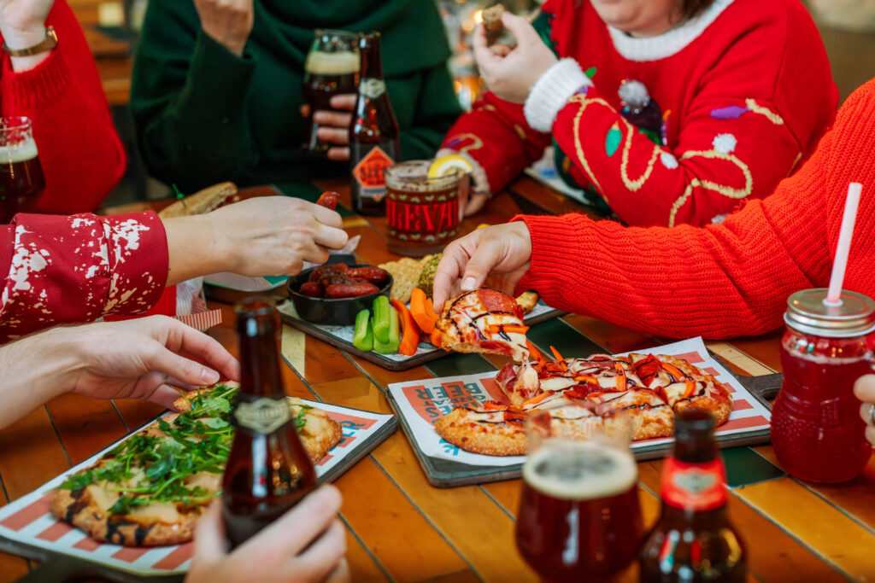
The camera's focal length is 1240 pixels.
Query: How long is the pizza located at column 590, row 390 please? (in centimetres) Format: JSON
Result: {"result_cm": 27.2}
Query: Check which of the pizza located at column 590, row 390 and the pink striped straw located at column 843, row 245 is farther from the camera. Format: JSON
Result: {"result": "pizza"}
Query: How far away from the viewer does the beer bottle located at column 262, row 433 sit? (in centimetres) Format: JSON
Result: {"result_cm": 88.1}
